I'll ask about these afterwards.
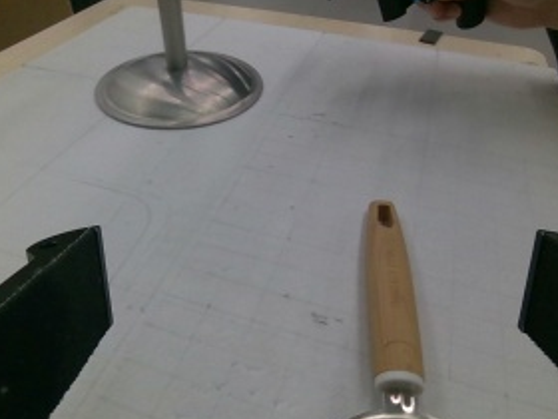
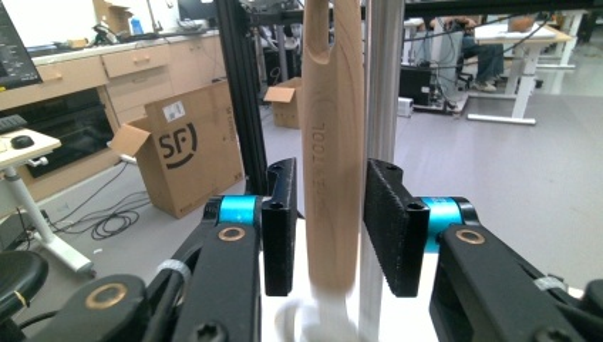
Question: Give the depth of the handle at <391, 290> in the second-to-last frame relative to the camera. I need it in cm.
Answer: 21

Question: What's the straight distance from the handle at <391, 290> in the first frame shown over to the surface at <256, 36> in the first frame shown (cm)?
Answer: 37

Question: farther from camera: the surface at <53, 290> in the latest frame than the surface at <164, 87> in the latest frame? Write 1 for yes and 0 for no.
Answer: 0

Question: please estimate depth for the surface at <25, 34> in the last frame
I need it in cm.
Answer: 205

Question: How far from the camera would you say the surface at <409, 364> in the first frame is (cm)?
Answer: 18

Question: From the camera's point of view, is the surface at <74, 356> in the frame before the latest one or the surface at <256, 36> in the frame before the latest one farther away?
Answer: surface at <256, 36> in the frame before the latest one

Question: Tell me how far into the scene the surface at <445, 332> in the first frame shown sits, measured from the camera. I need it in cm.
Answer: 21

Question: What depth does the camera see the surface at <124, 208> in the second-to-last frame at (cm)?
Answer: 27

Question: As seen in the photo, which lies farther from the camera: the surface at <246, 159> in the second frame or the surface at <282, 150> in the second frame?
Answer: surface at <282, 150> in the second frame

